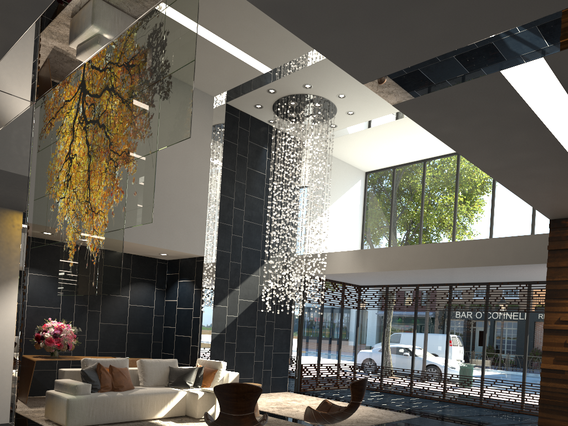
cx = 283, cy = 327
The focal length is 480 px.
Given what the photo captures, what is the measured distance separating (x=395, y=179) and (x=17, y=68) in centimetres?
1108

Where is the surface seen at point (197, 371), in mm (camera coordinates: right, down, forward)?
(-1403, 716, 7780)

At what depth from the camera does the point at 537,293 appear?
10021 mm

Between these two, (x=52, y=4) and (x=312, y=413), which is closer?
(x=52, y=4)

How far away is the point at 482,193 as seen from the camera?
10920mm

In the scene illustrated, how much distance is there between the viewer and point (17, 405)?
7535 millimetres

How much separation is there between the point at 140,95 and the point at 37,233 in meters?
2.39

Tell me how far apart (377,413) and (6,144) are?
7403mm

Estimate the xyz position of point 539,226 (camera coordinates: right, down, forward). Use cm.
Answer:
(537, -213, 1006)

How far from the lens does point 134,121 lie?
13.3 feet

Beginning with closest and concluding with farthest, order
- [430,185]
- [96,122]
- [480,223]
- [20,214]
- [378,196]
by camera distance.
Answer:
[20,214]
[96,122]
[480,223]
[430,185]
[378,196]

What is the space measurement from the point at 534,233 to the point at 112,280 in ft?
30.1

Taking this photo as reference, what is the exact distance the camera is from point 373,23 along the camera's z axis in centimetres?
209

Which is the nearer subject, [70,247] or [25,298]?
[70,247]

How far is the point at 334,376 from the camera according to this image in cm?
1235

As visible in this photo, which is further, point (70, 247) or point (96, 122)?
point (70, 247)

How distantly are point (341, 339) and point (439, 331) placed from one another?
2491mm

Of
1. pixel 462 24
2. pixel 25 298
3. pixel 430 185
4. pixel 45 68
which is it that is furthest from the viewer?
pixel 430 185

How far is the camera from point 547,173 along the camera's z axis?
3.75 meters

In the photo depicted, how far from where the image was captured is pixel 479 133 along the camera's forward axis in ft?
10.2

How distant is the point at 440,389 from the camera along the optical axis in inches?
445

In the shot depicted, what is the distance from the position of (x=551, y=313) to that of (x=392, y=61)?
373 centimetres

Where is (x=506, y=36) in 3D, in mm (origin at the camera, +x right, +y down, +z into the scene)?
(985, -1290, 2120)
